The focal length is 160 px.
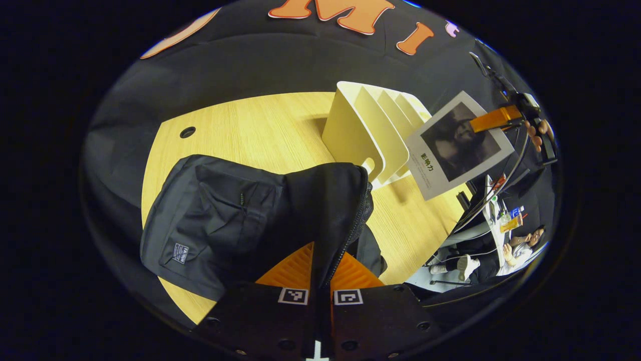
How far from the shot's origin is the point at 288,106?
0.520 m

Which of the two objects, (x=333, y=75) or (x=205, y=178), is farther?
(x=333, y=75)

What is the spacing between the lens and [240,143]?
0.387m

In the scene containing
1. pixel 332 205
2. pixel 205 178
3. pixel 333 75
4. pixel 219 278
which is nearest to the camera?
pixel 332 205

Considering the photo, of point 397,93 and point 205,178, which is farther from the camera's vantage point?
point 397,93

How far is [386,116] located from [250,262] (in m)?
0.449

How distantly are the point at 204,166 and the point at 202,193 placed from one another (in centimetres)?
6.5

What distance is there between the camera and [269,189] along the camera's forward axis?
0.965 feet

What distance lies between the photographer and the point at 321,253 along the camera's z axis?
10.9 cm

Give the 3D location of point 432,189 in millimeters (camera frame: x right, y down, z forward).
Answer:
(260, 15, 303)

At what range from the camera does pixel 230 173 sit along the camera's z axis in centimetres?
29.0

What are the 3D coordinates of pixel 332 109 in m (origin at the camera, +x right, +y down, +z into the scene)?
(0.033, -0.214, 0.364)

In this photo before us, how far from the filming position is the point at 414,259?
326mm

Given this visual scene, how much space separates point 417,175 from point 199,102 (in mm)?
750

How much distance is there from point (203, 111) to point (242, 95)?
166 millimetres

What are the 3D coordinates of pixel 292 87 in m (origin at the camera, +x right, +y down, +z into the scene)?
(-0.108, -0.444, 0.536)

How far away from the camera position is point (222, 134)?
0.390 metres

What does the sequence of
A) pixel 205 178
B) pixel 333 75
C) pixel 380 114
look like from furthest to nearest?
pixel 333 75 → pixel 380 114 → pixel 205 178

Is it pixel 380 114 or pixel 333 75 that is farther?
pixel 333 75

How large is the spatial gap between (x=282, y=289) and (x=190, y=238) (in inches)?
10.43

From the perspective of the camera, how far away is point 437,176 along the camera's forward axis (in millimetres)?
286

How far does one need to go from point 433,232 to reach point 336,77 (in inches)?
30.08

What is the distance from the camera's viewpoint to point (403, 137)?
383 mm
